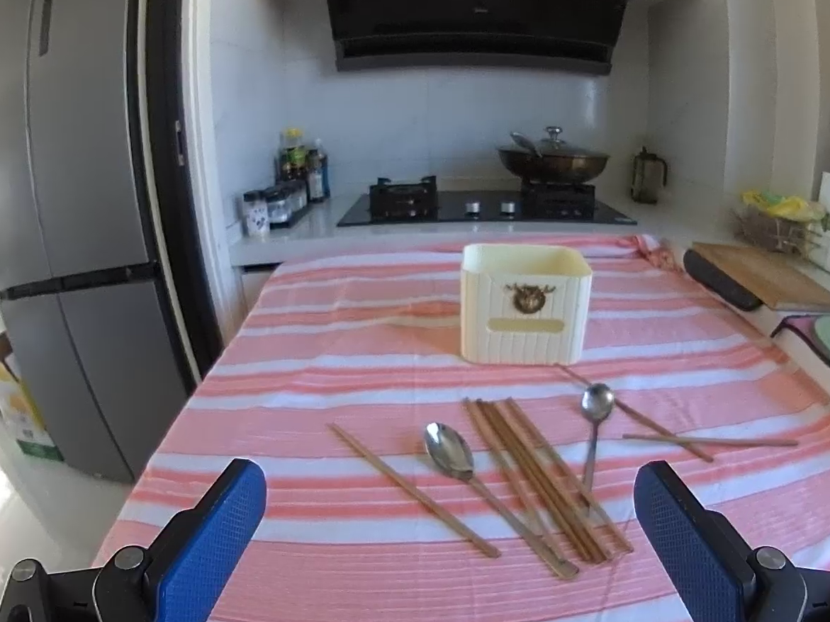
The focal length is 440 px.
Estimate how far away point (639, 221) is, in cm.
105.0
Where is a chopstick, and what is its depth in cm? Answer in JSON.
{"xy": [410, 489], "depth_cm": 37.4}
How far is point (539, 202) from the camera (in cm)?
111.8
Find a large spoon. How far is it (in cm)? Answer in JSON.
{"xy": [446, 447], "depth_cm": 39.8}
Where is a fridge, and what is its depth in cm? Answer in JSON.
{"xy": [96, 217], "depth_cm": 77.8}
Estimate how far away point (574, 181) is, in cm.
108.0
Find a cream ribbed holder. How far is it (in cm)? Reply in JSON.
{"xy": [524, 297], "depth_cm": 50.7}
